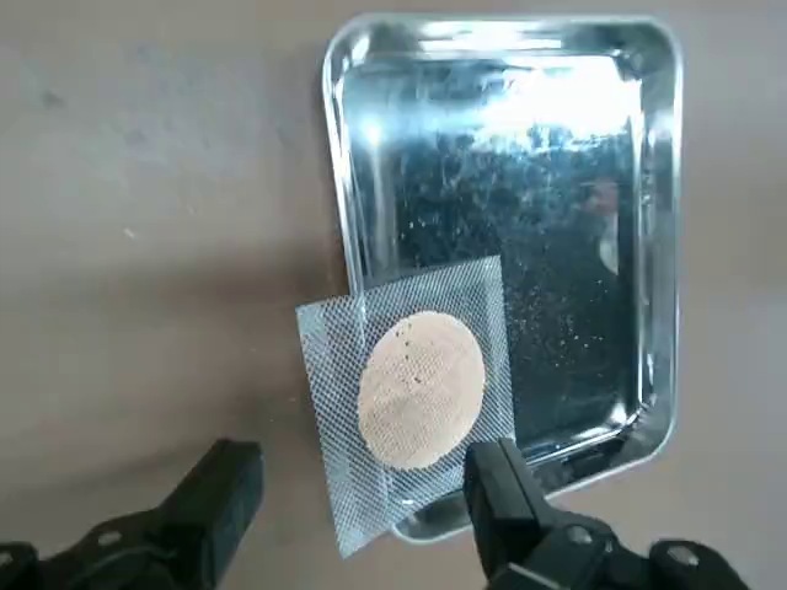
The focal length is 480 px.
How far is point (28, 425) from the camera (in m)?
0.201
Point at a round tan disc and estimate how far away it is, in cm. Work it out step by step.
Position in the image: (421, 387)
Edges: (421, 311), (421, 468)
Apparent size = 468 − 311 = 157 px
Actual size ≈ 8.4 cm
Depth = focal length × actual size ÷ apparent size = 480 × 8.4 ÷ 157 = 25.7 cm
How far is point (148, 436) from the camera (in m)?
0.219
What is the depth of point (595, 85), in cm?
26.8
